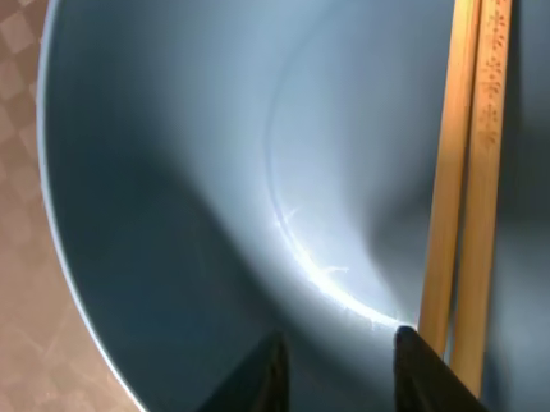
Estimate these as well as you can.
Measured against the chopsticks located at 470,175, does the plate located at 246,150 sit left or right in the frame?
Left.
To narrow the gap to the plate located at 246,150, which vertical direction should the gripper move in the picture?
Up.
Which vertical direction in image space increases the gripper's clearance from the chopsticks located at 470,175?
Down.
